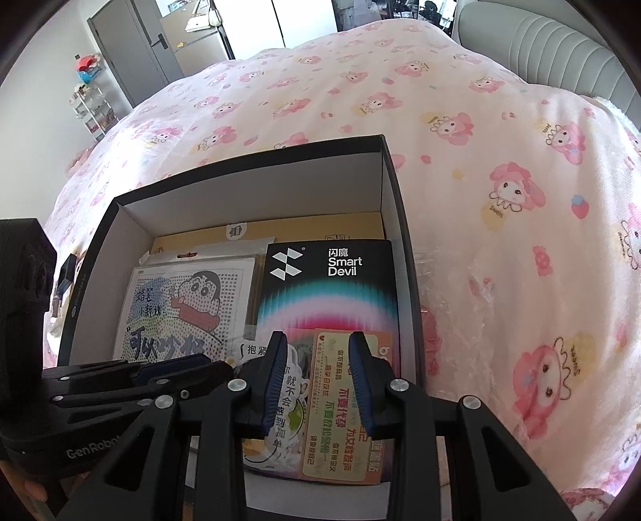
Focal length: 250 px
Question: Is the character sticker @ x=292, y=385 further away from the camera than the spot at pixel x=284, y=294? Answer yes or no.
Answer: No

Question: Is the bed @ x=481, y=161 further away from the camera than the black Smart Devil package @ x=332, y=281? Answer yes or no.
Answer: Yes

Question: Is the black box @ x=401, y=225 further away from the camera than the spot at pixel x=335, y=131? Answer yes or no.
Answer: No

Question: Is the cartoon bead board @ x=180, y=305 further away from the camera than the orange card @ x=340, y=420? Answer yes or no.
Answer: Yes

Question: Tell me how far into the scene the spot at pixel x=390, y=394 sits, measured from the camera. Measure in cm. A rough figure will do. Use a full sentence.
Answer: The camera is separated from the spot at pixel x=390, y=394 by 7 centimeters.

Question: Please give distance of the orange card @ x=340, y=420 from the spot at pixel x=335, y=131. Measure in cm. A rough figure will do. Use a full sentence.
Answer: Taking depth into account, the orange card @ x=340, y=420 and the spot at pixel x=335, y=131 are 37 centimeters apart.

